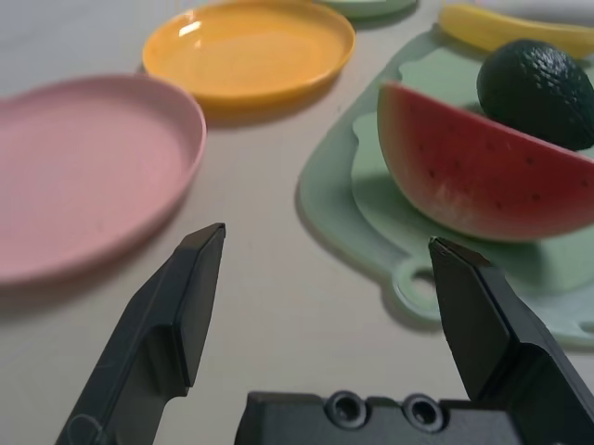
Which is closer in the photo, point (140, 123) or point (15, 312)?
point (15, 312)

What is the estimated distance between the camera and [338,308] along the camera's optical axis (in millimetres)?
175

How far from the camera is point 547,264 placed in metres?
0.182

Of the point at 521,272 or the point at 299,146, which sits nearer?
the point at 521,272

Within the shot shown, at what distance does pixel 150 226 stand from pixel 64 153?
0.111 meters

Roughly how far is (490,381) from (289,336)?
9.7 cm

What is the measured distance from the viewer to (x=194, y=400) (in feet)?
0.503

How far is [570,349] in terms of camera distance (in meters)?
0.160

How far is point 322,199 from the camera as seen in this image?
8.53 inches

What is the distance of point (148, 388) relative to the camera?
77 millimetres

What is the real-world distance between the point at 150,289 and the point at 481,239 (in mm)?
169

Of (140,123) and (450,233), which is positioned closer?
(450,233)

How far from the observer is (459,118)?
169 mm

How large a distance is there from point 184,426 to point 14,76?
0.371 m

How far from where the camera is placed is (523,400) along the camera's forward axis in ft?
0.266

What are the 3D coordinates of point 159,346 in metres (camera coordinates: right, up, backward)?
(-0.030, -0.027, -0.080)

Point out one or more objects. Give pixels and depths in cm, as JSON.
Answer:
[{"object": "watermelon", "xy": [483, 171], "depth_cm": 17.1}]

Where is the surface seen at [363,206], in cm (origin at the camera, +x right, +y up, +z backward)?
(3.8, 1.1, -21.0)
